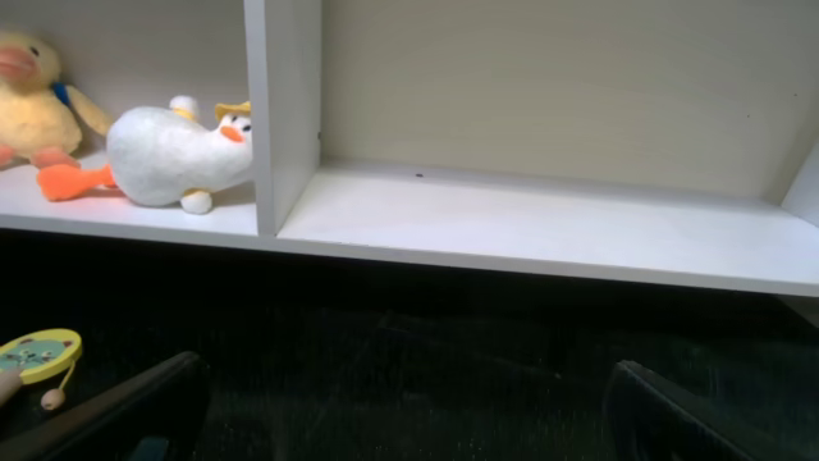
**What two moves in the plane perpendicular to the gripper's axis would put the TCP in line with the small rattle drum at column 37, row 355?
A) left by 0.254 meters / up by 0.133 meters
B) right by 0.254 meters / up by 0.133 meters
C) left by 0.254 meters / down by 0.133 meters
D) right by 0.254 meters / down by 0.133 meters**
C)

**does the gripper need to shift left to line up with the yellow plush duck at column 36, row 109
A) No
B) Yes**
B)

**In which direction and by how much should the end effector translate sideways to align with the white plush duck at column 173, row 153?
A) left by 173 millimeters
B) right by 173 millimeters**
A)

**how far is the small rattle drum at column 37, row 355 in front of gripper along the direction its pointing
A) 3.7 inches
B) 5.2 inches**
B)

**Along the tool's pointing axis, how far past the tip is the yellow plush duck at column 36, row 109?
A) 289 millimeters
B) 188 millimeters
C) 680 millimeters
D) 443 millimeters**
A)

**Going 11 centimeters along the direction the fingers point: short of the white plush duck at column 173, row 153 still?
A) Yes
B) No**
A)

